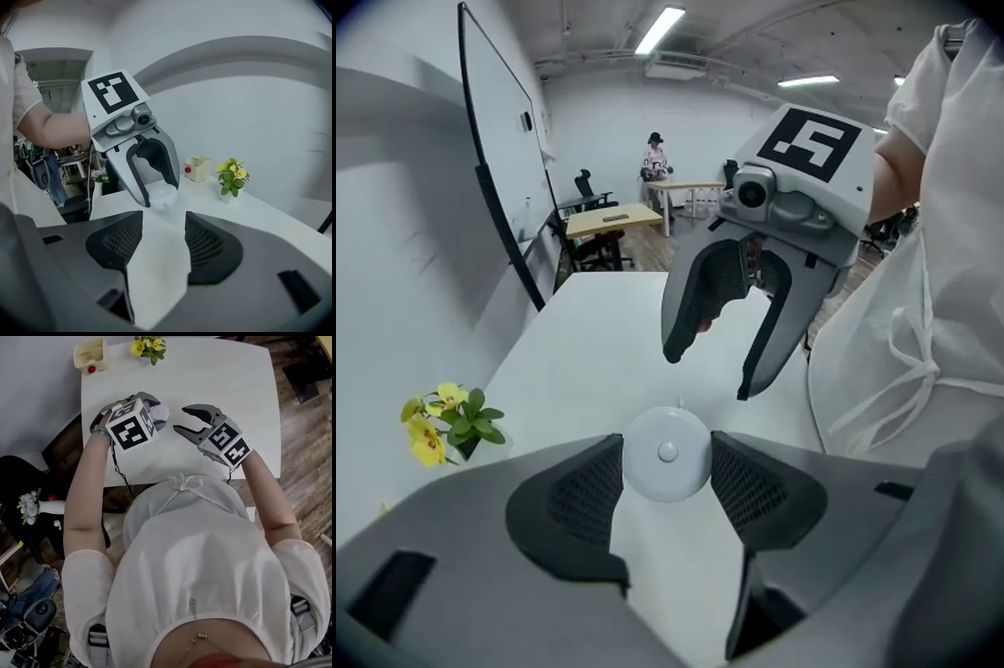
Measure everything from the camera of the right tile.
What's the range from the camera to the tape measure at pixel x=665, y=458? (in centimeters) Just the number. 8.7
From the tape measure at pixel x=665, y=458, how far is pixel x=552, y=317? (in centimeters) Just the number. 46.1
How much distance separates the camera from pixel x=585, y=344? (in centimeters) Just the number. 37.1
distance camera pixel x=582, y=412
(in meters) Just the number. 0.274
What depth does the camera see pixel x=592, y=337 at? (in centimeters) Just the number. 38.3
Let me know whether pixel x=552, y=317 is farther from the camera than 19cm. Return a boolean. true
